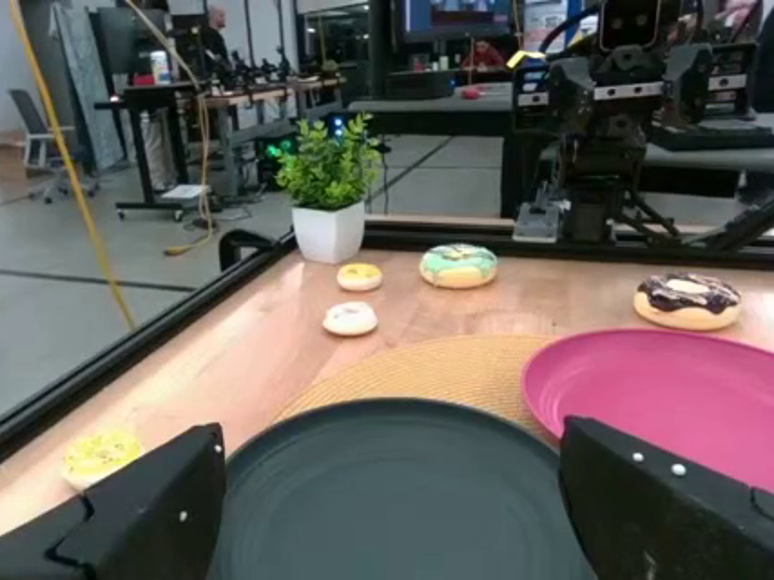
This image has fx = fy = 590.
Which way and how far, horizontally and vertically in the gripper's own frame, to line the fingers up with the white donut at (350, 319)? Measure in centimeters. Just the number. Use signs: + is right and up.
[0.5, -11.8]
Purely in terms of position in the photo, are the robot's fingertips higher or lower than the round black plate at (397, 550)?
higher
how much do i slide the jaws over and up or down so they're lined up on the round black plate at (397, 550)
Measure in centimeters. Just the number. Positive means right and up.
[2.1, -14.3]
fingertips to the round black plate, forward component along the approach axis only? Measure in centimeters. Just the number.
13.8
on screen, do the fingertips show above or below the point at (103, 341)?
below
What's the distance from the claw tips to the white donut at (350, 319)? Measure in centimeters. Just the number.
43.1
